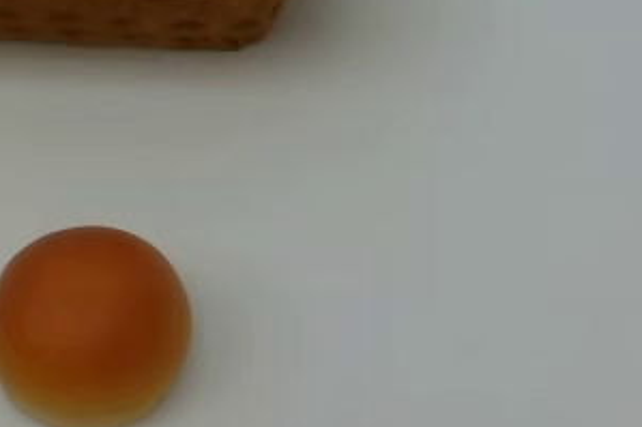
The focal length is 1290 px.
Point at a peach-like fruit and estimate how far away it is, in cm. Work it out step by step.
Location: (86, 329)
Edges: (41, 421), (134, 235)
Apparent size = sqrt((134 - 41)**2 + (421 - 235)**2) = 208 px
True size ~ 6.5 cm
Distance from the camera = focal length * true size / apparent size = 1290 * 6.5 / 208 = 40.3 cm
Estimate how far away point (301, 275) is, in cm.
46.1
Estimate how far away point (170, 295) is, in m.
0.412
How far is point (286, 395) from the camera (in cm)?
42.8
